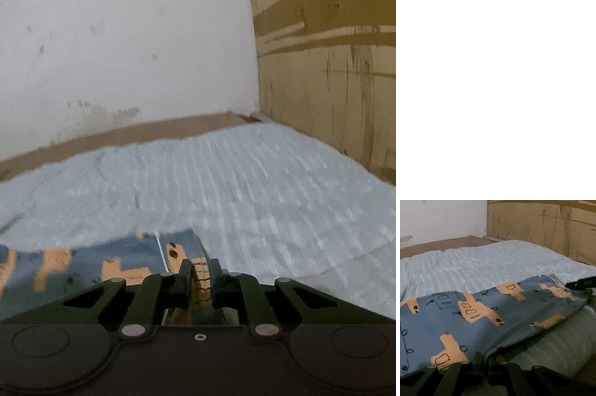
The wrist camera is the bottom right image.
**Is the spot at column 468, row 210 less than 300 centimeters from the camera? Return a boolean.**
true

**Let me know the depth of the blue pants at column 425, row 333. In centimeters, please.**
Roughly 18.4 centimeters from the viewpoint.

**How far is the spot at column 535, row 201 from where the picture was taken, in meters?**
0.859 meters, roughly.

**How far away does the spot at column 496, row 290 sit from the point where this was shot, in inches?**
Estimated at 11.4 inches.

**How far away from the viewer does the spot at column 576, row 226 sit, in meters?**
That's 0.681 meters.

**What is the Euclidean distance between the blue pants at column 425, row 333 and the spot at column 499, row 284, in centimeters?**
I'd say 19.9 centimeters.

